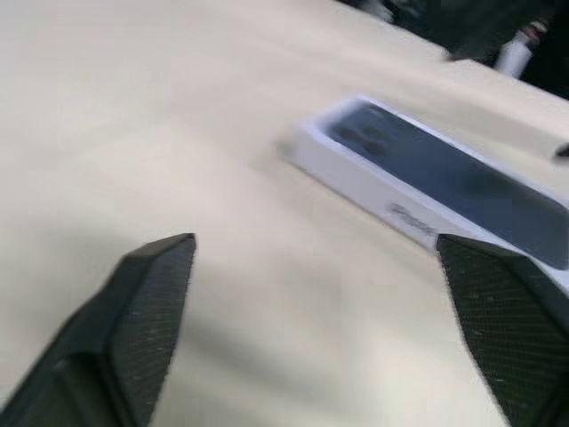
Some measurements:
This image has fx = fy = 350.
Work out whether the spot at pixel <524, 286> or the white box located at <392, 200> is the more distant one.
the white box located at <392, 200>
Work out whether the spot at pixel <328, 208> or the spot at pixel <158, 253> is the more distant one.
the spot at pixel <328, 208>
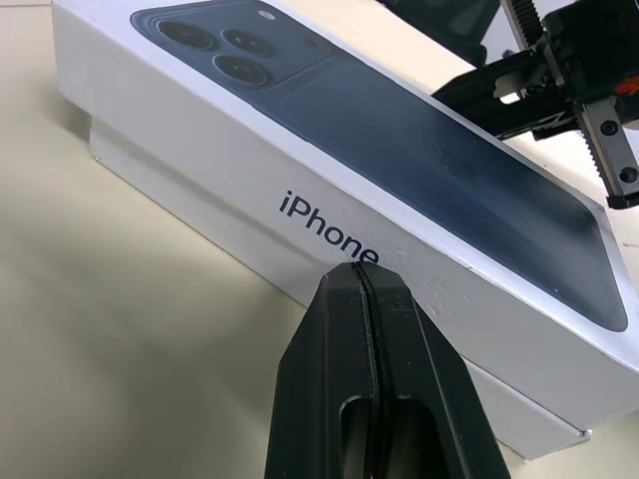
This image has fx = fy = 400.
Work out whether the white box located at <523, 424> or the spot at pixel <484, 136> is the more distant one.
the spot at pixel <484, 136>
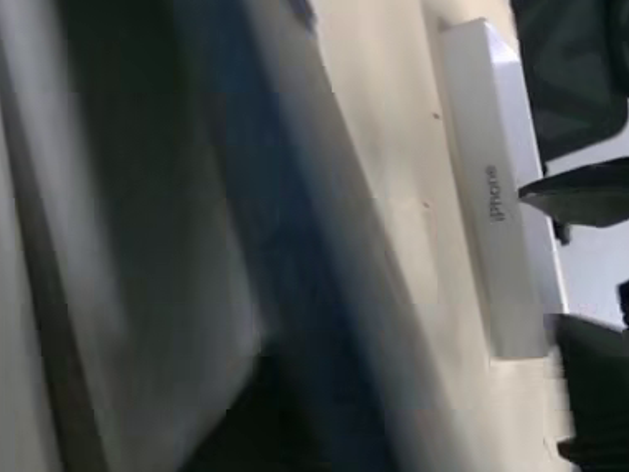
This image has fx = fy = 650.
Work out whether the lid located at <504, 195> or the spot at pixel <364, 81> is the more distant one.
the lid located at <504, 195>
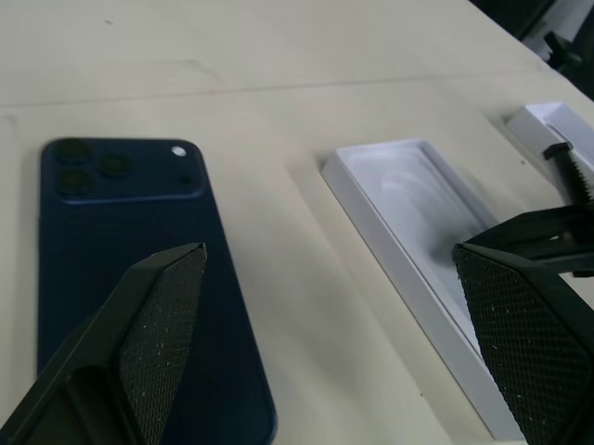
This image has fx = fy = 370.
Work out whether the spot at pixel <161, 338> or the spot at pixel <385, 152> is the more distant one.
the spot at pixel <385, 152>
